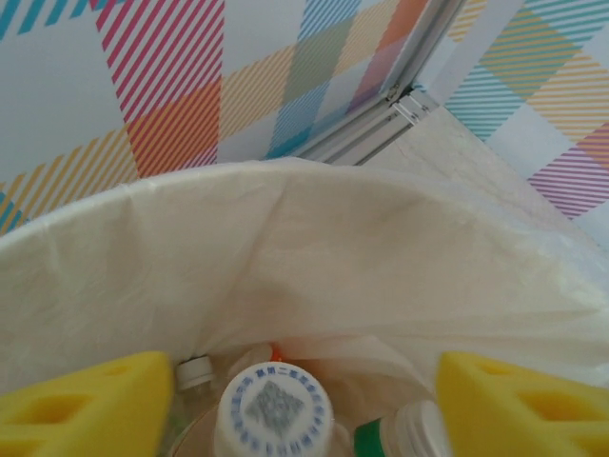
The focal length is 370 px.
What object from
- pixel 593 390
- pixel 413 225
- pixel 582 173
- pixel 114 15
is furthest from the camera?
pixel 582 173

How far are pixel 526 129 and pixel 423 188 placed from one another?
0.517 metres

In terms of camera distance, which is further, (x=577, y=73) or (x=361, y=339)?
(x=577, y=73)

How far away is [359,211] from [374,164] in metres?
0.393

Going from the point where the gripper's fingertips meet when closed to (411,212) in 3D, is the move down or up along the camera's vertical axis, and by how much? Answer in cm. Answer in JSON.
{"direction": "up", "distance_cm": 4.1}

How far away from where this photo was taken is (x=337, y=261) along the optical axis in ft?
0.533

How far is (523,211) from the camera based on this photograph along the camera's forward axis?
0.534 meters

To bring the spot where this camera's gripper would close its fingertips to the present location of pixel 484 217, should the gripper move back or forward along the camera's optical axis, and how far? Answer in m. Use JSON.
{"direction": "forward", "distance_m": 0.030}

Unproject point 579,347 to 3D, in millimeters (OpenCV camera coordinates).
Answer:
(90, 38, 119)

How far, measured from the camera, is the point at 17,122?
0.669ft

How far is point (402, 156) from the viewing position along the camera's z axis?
528mm

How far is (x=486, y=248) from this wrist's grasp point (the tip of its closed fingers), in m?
0.078

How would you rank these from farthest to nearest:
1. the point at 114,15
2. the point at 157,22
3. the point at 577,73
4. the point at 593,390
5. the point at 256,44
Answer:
the point at 577,73
the point at 256,44
the point at 157,22
the point at 114,15
the point at 593,390

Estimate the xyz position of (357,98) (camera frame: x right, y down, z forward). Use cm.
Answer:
(9.1, -20.4, 58.1)

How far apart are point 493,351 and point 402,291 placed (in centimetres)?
4.1

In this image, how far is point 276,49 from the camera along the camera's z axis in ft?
1.076

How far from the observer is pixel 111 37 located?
0.207 meters

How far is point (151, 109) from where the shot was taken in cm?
27.3

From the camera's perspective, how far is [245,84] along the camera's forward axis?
1.102 ft

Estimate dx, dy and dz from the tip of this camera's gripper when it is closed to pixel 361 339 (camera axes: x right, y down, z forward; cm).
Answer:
(3.3, 2.4, 10.9)

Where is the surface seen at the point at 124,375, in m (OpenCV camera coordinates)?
(-0.036, 0.030, 0.076)

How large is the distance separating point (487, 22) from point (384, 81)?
6.48 inches

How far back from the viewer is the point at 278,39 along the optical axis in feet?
1.048

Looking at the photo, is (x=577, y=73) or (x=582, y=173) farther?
(x=582, y=173)

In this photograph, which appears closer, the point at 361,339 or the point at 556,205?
the point at 361,339

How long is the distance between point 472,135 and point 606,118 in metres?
0.164

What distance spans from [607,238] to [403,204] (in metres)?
0.580
